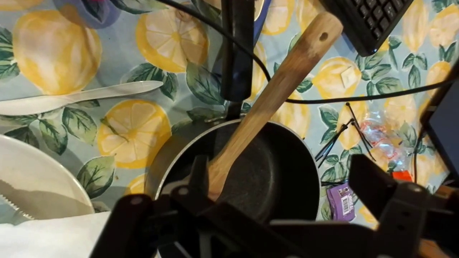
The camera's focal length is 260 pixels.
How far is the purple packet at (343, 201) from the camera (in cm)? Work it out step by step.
Physical span ≈ 4.0 cm
Opposite edges: (330, 205), (353, 200)
Span in the image = √((353 - 330)² + (205 - 200)²) = 24 px
Depth = focal length · physical span / span in the image = 260 · 4.0 / 24 = 43.3 cm
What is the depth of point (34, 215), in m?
0.25
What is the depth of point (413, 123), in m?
0.48
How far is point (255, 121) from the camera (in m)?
0.24
